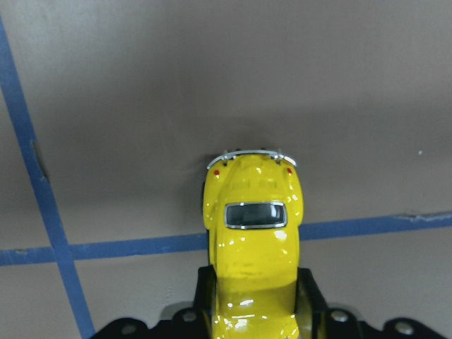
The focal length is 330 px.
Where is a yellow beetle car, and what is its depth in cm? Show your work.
Pixel: (253, 197)
Edge pixels: (209, 244), (299, 244)
Size in the image = 299 − 209 = 90 px
True size ≈ 4.0 cm
Distance from the camera = focal length × true size ÷ size in the image = 330 × 4.0 ÷ 90 = 14.7 cm
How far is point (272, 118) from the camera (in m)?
0.158
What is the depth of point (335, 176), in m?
0.166
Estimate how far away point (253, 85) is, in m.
0.153
